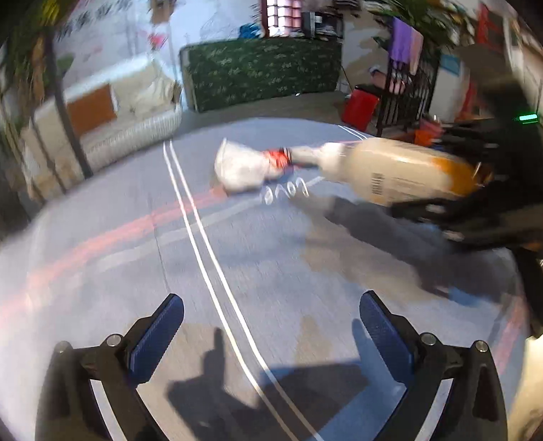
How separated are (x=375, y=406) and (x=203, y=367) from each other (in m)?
0.126

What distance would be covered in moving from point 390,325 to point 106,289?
234 millimetres

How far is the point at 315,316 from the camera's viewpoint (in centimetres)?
15.1

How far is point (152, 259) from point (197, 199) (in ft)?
0.296

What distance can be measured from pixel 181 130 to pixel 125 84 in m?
0.675

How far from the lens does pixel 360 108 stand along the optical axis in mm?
1470

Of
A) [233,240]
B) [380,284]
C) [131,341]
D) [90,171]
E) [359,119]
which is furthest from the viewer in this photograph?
[359,119]

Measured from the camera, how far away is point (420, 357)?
0.054 meters

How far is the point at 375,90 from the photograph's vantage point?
4.435 ft

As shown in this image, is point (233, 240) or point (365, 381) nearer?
point (365, 381)

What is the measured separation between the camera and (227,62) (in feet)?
5.477

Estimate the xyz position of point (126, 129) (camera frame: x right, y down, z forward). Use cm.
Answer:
(-78.5, -50.8, 92.9)

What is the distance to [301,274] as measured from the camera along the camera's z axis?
0.179m

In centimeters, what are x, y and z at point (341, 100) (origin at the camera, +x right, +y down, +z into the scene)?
(80.9, -141.4, 219.0)

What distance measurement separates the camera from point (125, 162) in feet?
1.106

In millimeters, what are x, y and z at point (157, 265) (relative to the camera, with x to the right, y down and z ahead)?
(-110, 42, 187)

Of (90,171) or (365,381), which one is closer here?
(365,381)

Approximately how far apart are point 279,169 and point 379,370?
220mm

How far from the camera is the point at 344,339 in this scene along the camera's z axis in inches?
5.34

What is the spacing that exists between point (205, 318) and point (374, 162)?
18.0cm

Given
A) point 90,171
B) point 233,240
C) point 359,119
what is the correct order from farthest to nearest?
point 359,119 > point 90,171 > point 233,240

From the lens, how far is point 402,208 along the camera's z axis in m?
0.152
